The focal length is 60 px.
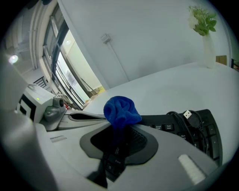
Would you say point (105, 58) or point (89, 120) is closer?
point (89, 120)

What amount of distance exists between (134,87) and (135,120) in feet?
0.86

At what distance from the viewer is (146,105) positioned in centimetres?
17.9

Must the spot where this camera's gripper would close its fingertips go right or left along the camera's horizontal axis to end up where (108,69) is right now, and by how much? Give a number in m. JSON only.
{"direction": "left", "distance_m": 0.138}

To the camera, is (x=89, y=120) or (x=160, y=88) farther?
(x=160, y=88)

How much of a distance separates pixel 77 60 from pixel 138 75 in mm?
1438

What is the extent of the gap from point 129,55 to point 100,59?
325mm

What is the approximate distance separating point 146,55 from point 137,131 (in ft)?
1.91

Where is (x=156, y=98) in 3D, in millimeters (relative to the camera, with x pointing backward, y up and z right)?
(-180, -17, 124)

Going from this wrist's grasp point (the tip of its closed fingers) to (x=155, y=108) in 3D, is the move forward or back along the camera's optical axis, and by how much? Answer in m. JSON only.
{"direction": "forward", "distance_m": 0.044}

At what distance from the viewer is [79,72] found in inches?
47.82

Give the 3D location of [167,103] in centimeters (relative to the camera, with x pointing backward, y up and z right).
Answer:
(-13.7, -2.8, 13.9)

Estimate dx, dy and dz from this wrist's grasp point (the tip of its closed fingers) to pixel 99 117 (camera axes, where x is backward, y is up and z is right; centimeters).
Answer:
(-1.5, -0.3, -4.2)

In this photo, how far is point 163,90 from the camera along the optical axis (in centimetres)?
18.7

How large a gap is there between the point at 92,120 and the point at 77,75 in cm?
169.0

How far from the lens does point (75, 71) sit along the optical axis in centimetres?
121.9

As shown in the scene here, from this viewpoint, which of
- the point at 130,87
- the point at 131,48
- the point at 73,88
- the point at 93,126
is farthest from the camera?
the point at 73,88

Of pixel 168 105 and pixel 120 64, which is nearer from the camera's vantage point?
pixel 168 105

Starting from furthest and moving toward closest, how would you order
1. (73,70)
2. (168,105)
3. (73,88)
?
1. (73,88)
2. (73,70)
3. (168,105)

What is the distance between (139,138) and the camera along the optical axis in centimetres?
6.3

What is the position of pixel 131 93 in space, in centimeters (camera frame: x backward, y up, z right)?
(-29.9, 0.3, 5.9)

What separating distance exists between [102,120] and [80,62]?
4.873 feet

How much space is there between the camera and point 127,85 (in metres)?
0.42

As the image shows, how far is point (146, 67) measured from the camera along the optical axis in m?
0.49

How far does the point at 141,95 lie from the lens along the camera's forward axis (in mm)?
240

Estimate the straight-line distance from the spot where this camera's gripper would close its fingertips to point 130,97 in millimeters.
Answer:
175

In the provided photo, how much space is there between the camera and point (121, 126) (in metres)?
0.09
